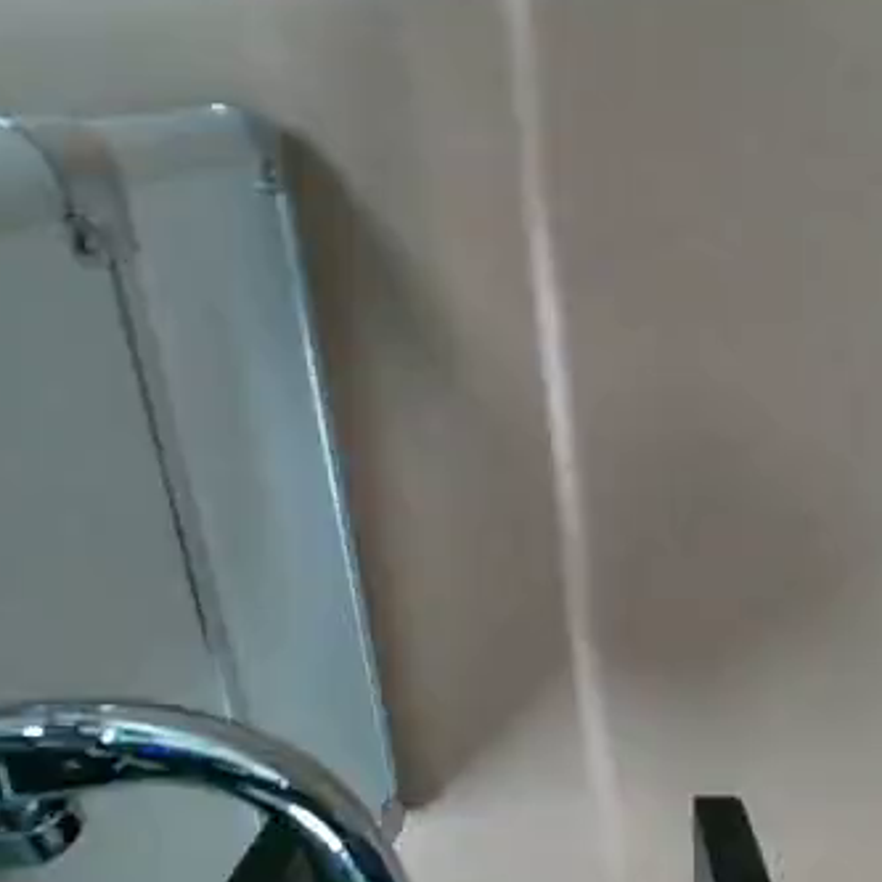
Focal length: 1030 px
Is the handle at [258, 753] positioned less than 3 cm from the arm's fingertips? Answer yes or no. no
